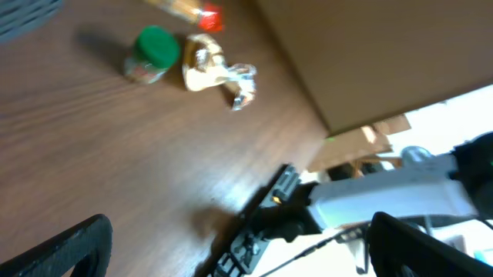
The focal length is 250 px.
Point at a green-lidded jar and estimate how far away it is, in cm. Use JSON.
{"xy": [155, 53], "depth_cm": 39.2}
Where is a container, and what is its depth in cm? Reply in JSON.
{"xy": [201, 12], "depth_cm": 58.7}
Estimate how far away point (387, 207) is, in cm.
32.4
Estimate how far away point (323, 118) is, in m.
0.91
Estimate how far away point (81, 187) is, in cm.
33.8
